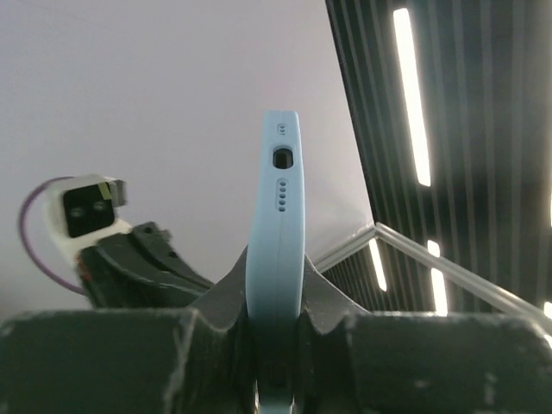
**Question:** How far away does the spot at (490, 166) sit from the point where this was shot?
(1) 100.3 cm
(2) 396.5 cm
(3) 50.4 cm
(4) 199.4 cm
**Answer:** (4)

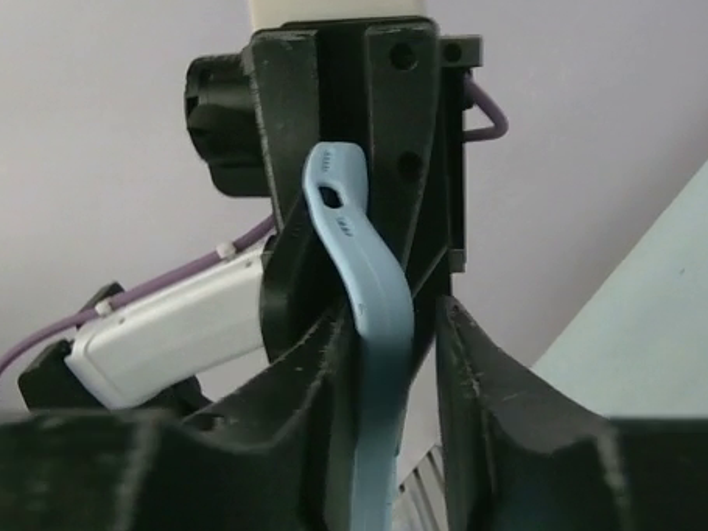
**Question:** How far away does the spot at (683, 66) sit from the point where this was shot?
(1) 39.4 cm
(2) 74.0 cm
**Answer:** (2)

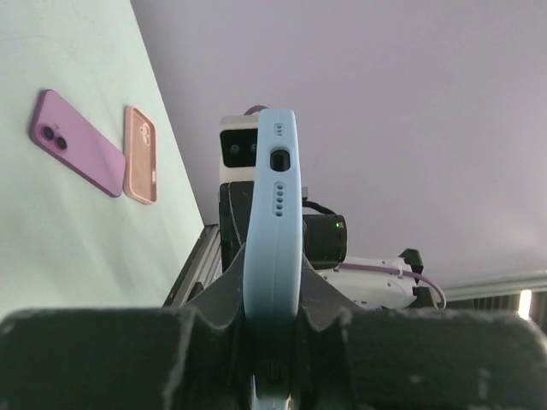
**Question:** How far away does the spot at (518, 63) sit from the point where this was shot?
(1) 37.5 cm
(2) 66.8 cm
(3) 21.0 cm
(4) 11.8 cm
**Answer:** (2)

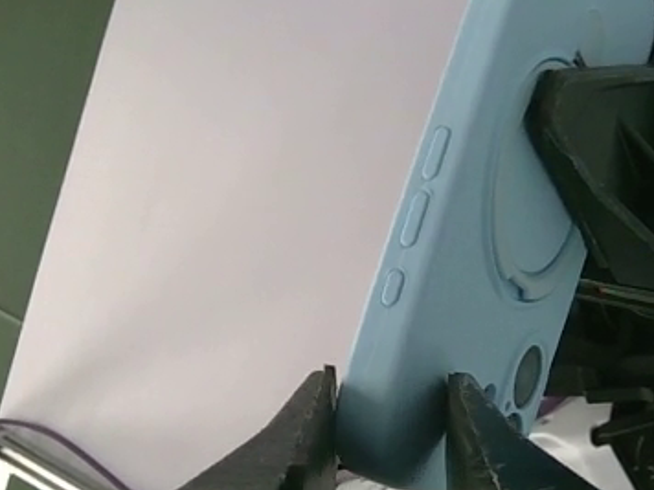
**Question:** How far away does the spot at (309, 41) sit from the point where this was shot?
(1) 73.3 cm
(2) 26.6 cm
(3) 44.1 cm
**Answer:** (1)

